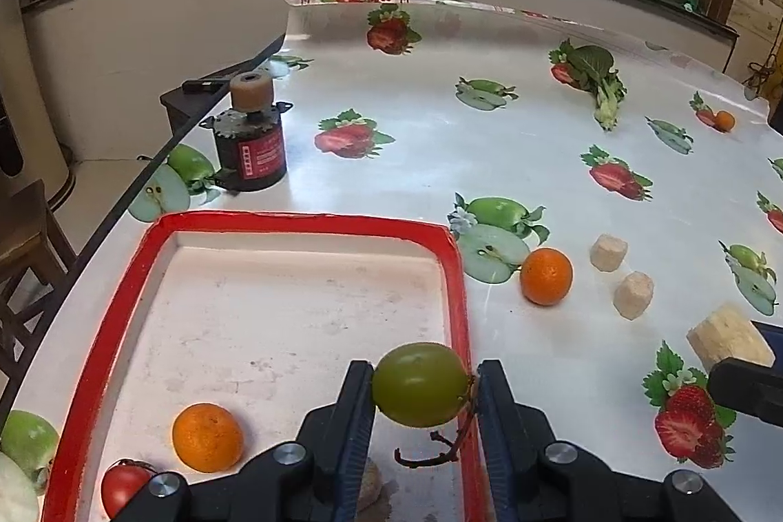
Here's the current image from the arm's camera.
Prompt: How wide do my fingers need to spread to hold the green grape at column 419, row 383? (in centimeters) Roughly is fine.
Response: It's about 3 cm across.

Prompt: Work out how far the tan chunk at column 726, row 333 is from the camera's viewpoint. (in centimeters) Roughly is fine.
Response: 13 cm from the camera.

